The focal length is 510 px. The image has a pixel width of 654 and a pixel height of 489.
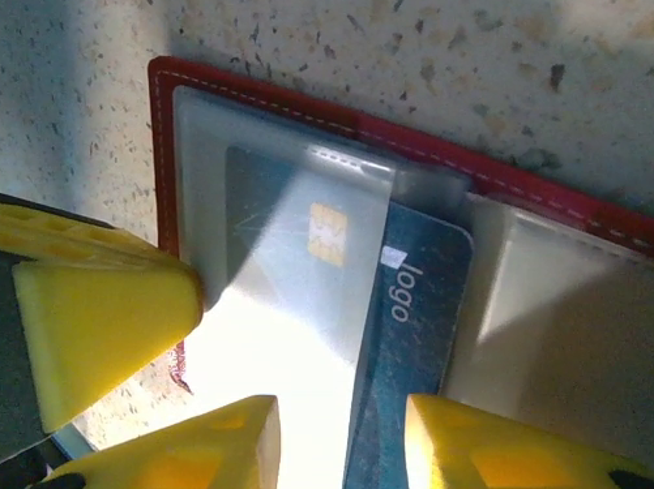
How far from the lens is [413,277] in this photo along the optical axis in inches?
3.40

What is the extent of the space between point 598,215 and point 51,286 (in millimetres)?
96

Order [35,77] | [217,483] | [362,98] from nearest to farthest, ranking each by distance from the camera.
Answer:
1. [217,483]
2. [362,98]
3. [35,77]

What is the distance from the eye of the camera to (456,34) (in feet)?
0.249

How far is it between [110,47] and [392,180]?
0.329ft

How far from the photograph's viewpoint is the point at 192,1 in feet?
0.365

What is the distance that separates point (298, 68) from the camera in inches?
3.87

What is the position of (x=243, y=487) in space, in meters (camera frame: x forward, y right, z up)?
(0.063, -0.010, -0.030)

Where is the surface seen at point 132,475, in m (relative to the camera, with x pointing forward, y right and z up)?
(0.066, -0.025, -0.030)

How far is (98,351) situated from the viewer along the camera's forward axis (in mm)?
107

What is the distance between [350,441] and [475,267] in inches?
2.07

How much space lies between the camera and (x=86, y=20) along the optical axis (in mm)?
142

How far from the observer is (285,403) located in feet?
0.414

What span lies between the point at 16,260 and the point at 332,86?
0.068 meters

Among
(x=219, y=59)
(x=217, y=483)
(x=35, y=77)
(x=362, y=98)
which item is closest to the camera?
(x=217, y=483)

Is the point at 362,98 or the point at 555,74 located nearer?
the point at 555,74

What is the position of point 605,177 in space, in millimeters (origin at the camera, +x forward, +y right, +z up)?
(70, 39, 9)

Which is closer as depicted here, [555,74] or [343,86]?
[555,74]

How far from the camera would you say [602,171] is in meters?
0.070

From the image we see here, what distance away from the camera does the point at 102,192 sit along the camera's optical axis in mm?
173

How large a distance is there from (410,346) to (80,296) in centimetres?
6.6

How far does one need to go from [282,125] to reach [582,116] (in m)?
0.052

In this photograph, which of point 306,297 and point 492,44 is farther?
point 306,297
